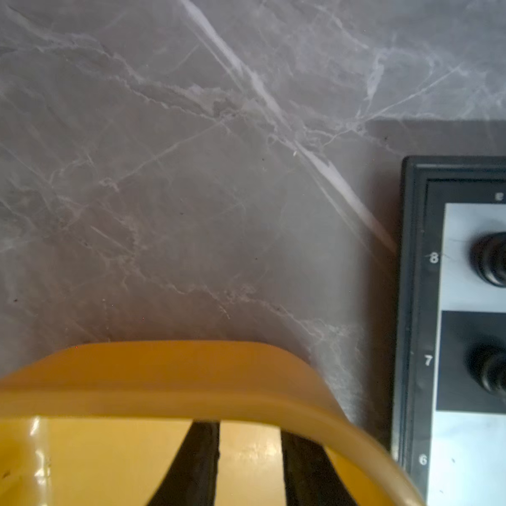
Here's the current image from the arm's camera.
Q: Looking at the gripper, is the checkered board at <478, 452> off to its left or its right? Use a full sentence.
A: Compared with the jaws, the checkered board is off to the right.
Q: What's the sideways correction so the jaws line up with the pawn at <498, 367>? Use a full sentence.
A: Measured left/right from the fingertips, the pawn at <498, 367> sits 8.5 centimetres to the right.
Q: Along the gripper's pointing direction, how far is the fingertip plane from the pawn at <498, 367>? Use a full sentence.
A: The approach depth from the fingertips to the pawn at <498, 367> is about 0.7 centimetres.
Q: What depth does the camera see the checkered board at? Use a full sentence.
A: Measured from the camera, the checkered board is 10.5 centimetres away.
